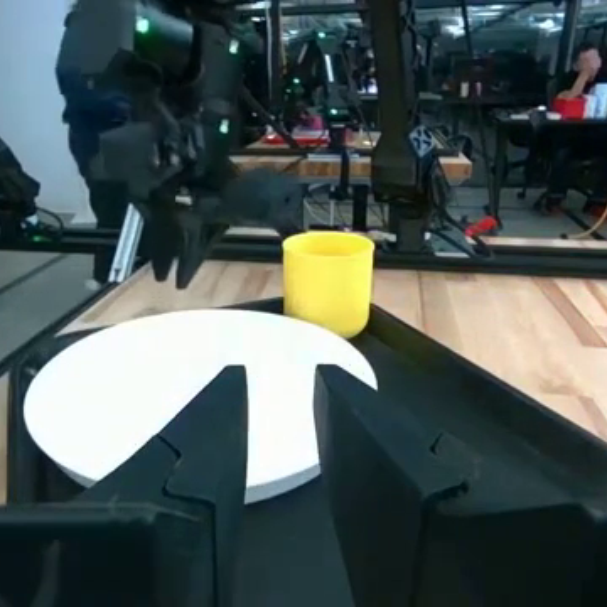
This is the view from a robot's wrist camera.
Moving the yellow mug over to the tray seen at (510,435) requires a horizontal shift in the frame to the right.
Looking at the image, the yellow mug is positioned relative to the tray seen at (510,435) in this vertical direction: up.
